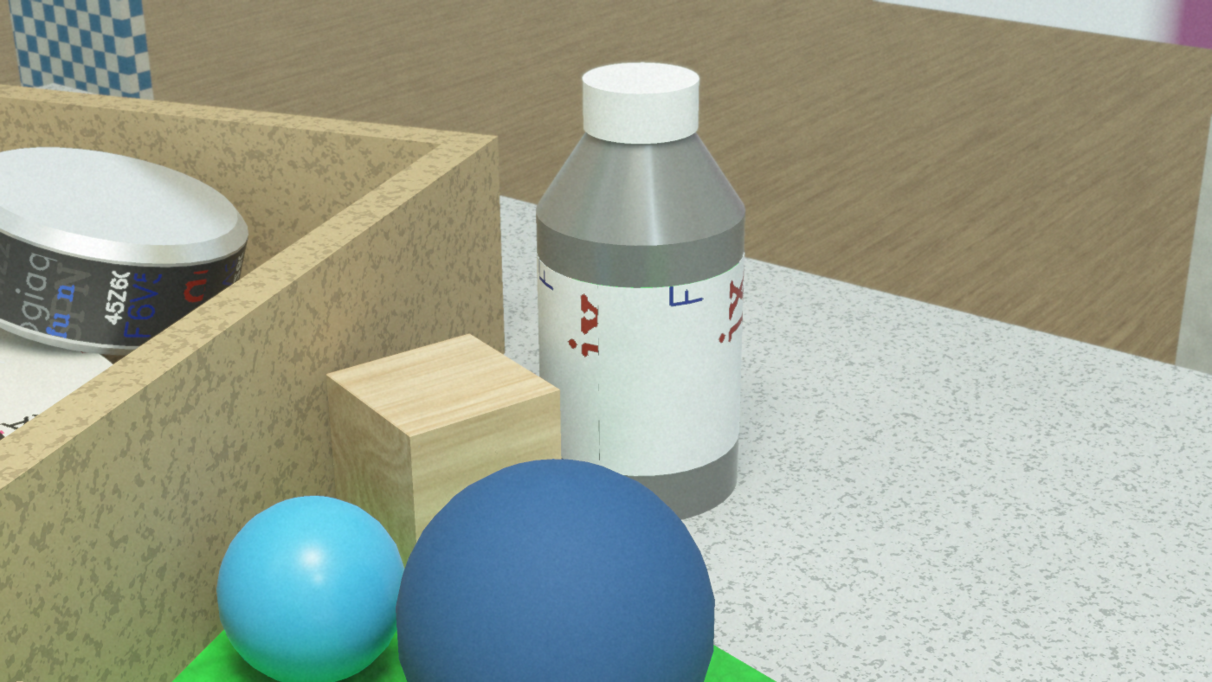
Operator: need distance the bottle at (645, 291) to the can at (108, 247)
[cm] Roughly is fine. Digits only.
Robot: 16
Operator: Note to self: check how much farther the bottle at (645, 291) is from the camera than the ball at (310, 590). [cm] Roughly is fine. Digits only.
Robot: 6
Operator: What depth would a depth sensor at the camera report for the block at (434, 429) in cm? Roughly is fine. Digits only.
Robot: 41
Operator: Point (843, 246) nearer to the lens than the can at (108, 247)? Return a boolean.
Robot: false
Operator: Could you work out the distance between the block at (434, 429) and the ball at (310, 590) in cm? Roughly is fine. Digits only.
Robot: 6
